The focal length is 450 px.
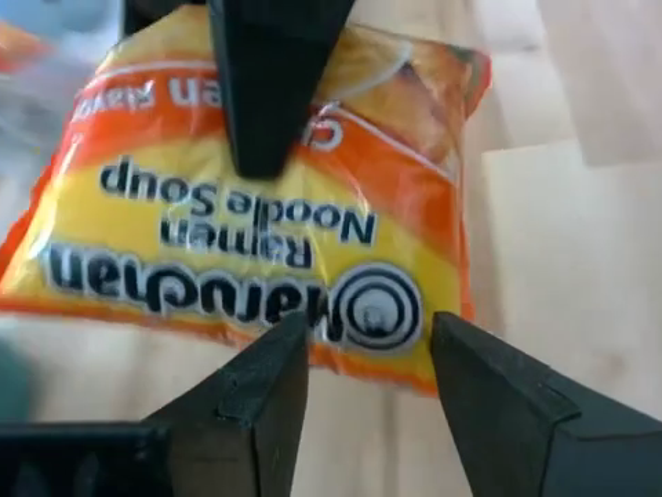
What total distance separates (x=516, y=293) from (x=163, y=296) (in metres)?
0.135

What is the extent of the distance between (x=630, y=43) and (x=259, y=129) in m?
0.224

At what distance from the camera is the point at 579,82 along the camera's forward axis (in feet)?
0.746

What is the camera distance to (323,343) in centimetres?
10.9

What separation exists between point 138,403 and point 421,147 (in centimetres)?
17.6

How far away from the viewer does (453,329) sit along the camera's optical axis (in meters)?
0.093

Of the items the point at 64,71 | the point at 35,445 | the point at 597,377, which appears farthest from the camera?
the point at 64,71

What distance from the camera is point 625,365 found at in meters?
0.152

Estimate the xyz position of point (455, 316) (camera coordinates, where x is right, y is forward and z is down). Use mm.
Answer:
(28, 102, 16)

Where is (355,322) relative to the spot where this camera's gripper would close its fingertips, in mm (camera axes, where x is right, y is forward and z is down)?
(-4, 1, -2)

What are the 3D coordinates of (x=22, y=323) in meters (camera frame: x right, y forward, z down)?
(-0.184, 0.263, 0.045)

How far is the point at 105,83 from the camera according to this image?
120 mm

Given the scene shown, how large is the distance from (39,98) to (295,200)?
0.869 feet

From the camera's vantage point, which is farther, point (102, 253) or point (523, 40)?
point (523, 40)

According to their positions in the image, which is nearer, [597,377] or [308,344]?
[308,344]

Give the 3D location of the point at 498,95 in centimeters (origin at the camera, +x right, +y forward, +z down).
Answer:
(9.0, 24.0, -8.2)

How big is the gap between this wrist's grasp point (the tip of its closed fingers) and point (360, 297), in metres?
0.009

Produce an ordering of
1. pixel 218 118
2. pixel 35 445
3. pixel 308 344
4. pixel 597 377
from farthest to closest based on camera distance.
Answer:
pixel 597 377, pixel 218 118, pixel 308 344, pixel 35 445

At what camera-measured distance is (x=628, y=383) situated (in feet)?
0.489

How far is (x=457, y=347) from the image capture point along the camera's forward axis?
8.8 centimetres

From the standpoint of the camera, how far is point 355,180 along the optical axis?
0.377ft

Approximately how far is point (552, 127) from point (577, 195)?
1.71 inches

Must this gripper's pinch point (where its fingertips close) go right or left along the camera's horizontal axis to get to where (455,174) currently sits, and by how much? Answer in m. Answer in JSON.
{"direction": "right", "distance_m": 0.024}

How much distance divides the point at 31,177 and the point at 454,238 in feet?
1.153

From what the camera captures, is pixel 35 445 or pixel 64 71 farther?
pixel 64 71

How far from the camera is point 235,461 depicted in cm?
5.1

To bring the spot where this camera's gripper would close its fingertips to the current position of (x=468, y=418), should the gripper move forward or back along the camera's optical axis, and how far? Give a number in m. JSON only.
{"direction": "back", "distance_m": 0.026}
